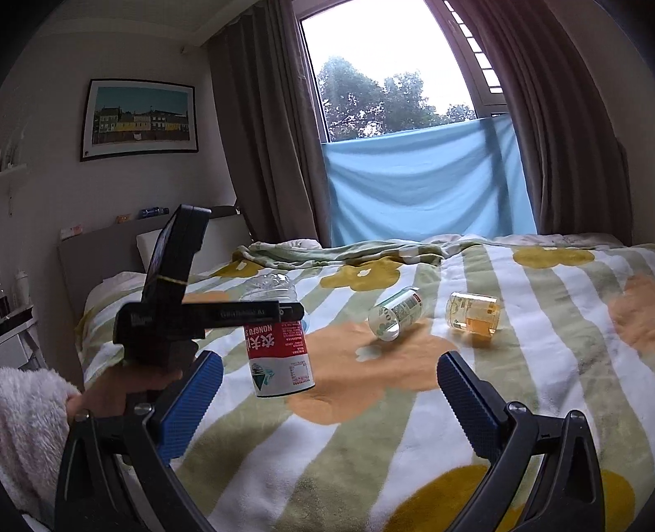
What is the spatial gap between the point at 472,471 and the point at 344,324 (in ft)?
1.230

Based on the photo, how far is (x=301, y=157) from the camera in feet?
3.989

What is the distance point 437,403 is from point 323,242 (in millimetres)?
1164

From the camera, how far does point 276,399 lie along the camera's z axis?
0.291 metres

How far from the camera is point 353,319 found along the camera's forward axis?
49.8 cm

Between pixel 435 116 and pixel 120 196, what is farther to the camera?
pixel 435 116

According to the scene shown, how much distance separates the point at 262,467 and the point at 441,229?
1.218m

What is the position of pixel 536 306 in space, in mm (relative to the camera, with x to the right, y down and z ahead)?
(372, 64, 339)

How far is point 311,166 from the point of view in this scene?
4.015ft

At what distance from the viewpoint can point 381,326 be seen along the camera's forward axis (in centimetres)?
39.1

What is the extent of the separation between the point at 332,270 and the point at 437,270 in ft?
1.111

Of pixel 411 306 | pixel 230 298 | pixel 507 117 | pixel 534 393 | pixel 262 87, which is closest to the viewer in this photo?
pixel 534 393

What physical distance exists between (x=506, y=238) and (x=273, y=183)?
110.1cm

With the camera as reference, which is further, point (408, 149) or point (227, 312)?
point (408, 149)

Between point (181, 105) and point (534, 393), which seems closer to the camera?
point (534, 393)

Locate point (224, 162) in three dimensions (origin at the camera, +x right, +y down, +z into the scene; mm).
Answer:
(-661, -674, 1461)

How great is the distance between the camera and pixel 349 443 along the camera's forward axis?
0.200 metres

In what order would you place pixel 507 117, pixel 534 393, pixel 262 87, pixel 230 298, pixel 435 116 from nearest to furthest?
pixel 534 393 < pixel 230 298 < pixel 507 117 < pixel 435 116 < pixel 262 87

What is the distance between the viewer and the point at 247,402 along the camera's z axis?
287 mm

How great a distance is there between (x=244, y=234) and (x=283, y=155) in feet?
1.618

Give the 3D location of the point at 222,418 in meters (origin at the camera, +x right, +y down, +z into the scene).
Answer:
(-0.130, 0.185, 0.253)

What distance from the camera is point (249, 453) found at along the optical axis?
19.6 centimetres

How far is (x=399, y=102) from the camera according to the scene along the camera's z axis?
1.112 meters
